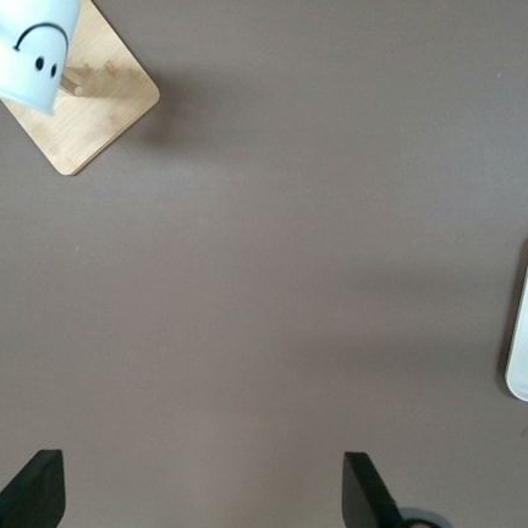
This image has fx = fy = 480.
### What depth does the camera see the cup at, in metres?
0.304

### Give me the side offset to the cup, measured from the fingertips. (in metres) Use signs: + is left.
+0.136

### In the wrist-mounted camera's picture, how far above or below the tool's aim does the cup appear, in metres? Count up as positive.
+0.211

